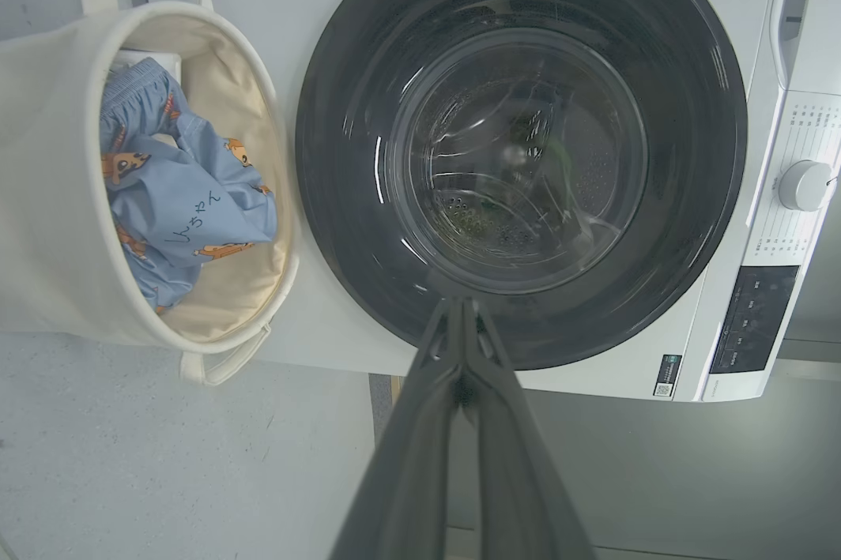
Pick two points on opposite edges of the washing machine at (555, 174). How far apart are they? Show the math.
Actual size ≈ 59.0 cm
Edges: (294, 149), (828, 201)
Apparent size = √((828 − 294)² + (201 − 149)²) = 537 px
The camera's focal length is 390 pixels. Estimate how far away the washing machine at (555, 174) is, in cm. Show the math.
Depth = focal length × actual size ÷ apparent size = 390 × 59.0 ÷ 537 = 42.8 cm
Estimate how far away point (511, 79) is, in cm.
44.3
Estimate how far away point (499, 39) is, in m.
0.421
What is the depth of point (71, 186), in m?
0.249
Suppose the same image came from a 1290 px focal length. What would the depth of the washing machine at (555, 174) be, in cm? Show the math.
Depth = focal length × actual size ÷ apparent size = 1290 × 59.0 ÷ 537 = 141.7 cm
